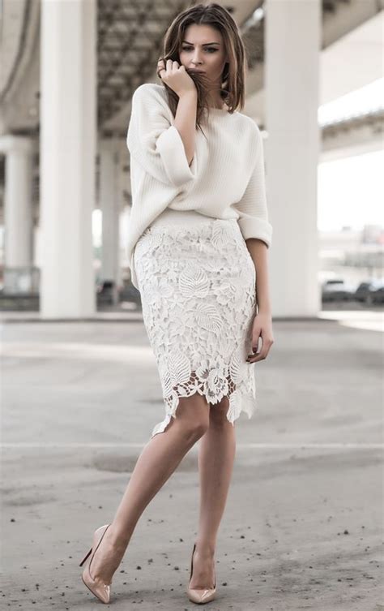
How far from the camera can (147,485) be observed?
3.05m

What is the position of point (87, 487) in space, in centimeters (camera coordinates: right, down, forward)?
(-54, 93, 496)

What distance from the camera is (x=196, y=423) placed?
119 inches

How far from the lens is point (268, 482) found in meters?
5.11

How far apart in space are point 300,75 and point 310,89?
46cm

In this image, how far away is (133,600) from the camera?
3.17 meters

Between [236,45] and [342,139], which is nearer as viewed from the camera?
[236,45]

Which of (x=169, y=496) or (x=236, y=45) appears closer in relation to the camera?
(x=236, y=45)

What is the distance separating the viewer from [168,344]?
9.92 feet

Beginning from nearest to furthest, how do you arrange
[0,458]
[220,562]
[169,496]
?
[220,562]
[169,496]
[0,458]

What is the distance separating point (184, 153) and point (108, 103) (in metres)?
58.4

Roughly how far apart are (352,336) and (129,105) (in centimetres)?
4118

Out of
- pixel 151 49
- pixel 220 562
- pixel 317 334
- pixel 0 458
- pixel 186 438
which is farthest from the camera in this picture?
pixel 151 49

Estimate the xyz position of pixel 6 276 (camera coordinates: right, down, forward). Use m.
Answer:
(-7.62, -1.20, 39.75)

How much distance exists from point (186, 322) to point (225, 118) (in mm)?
714

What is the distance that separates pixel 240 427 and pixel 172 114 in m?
4.24

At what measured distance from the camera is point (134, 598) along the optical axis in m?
3.19

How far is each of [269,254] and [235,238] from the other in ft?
71.7

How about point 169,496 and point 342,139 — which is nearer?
point 169,496

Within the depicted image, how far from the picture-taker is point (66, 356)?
1349 centimetres

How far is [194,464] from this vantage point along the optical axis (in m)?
5.60

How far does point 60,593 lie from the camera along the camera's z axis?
3246mm

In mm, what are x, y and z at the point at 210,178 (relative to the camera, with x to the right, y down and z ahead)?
(59, -407, 3109)
